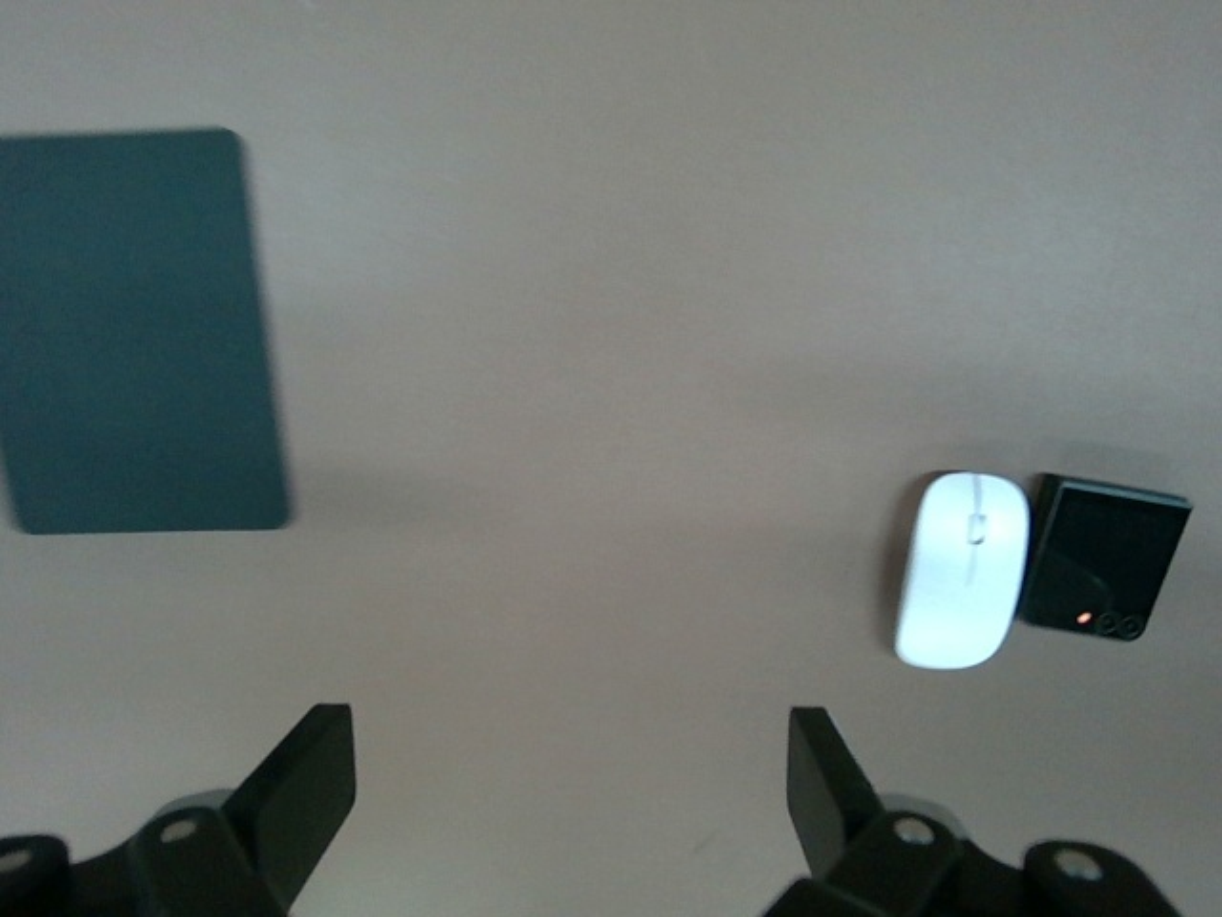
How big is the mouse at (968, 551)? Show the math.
Real size ~ 10.9 cm
Edges: (947, 668), (982, 474)
Size in the image = sqrt((982 - 947)**2 + (668 - 474)**2) = 197 px
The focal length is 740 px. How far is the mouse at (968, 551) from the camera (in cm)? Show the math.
Distance from the camera = focal length * real size / size in the image = 740 * 10.9 / 197 = 40.9 cm
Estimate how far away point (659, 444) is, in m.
0.395
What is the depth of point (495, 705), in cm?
43.2
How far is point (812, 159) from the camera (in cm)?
36.1
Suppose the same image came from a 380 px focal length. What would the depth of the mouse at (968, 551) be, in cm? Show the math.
Distance from the camera = focal length * real size / size in the image = 380 * 10.9 / 197 = 21.0 cm
